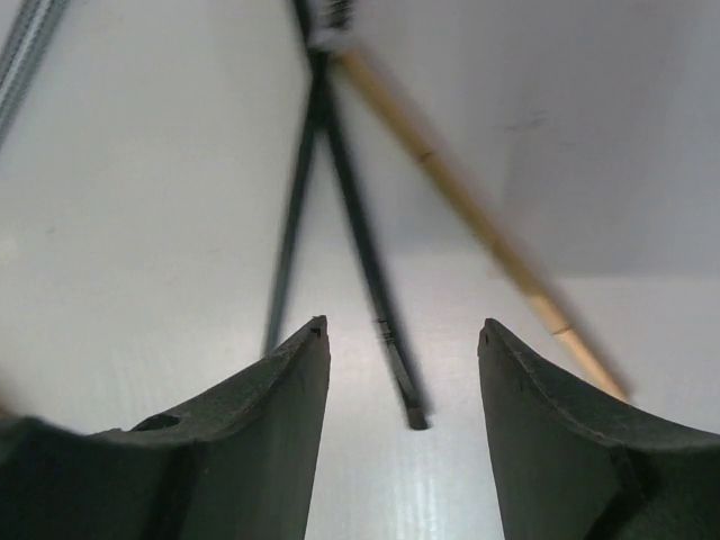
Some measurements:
[INFO] the spot at pixel (x=392, y=53)-to-spot at pixel (x=226, y=272) depth gap: 4 cm
[INFO] the spot at pixel (x=284, y=518)-to-spot at pixel (x=335, y=271) depth gap: 8 cm
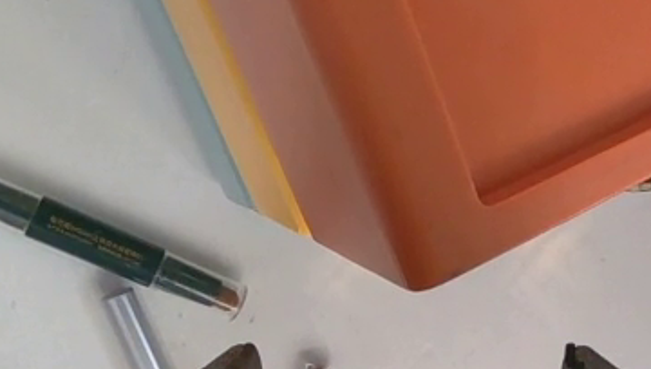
[INFO] the spot at pixel (x=635, y=109)-to-spot at pixel (x=196, y=134) depth gap: 20 cm
